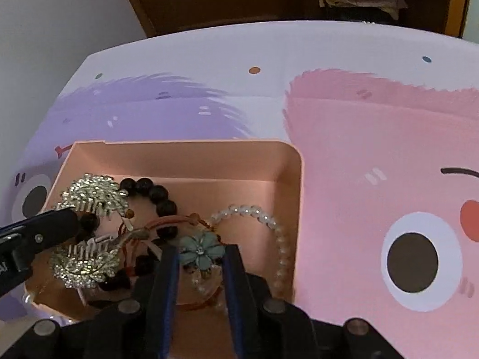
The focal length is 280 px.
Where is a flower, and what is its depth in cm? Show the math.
Pixel: (202, 249)
Opposite edges: (196, 235), (206, 270)
Apparent size = √((206 - 196)² + (270 - 235)²) = 36 px
Physical size ≈ 1.7 cm
Distance from the camera = focal length × physical size / apparent size = 280 × 1.7 / 36 = 13.2 cm
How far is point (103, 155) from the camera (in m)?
0.216
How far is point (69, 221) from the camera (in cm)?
14.6
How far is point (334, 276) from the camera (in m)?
0.150
